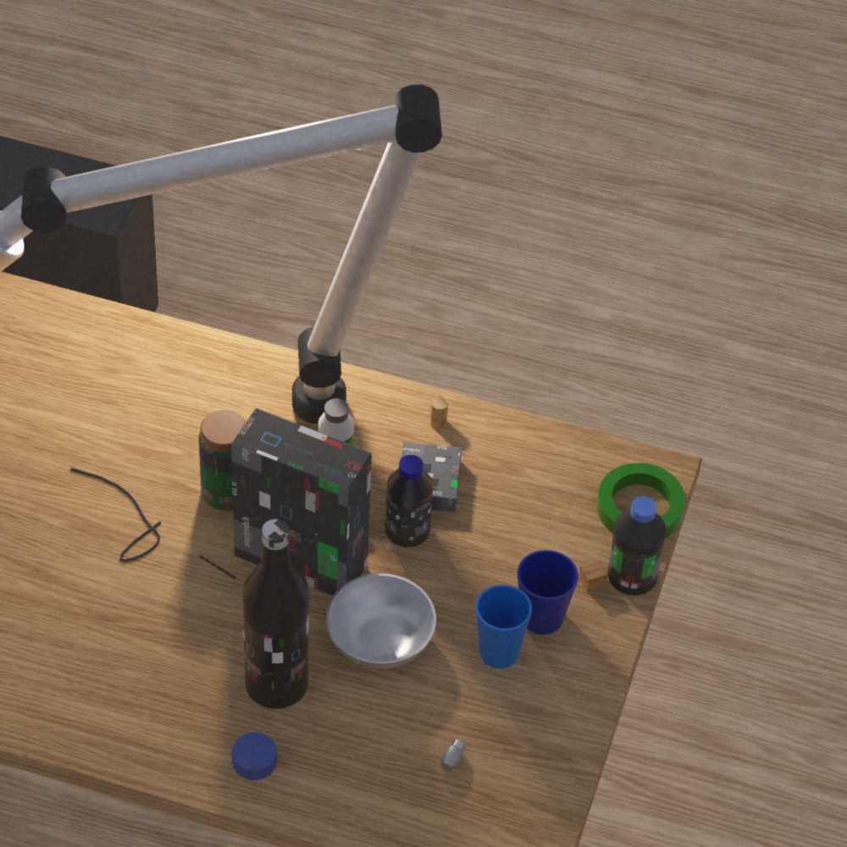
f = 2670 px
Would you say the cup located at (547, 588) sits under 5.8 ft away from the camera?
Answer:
No
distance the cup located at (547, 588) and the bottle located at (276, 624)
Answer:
About 1.3 ft
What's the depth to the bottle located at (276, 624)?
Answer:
About 10.0 ft
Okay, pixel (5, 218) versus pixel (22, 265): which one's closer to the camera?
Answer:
Pixel (5, 218)
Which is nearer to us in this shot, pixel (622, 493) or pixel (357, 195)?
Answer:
Pixel (622, 493)
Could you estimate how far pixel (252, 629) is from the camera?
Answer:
About 10.1 ft
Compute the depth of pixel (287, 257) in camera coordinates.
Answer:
About 15.6 ft
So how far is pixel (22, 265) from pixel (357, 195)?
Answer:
About 2.3 ft
